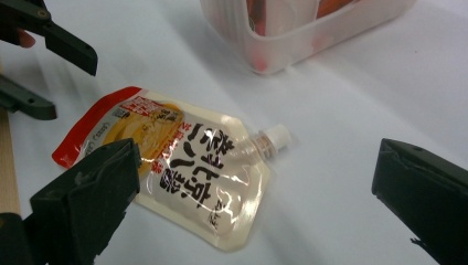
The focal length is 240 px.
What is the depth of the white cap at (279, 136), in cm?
18.5
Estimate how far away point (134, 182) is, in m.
0.082
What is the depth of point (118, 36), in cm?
27.9
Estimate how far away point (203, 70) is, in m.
0.242
